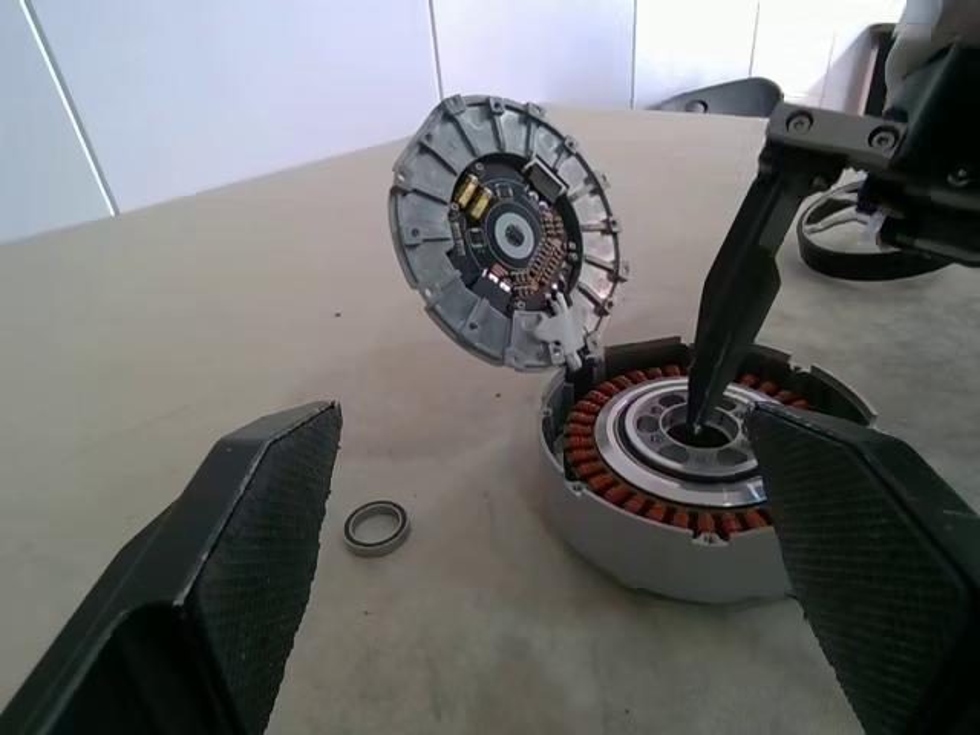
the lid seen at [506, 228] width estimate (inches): 3.2
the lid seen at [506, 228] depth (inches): 6.9
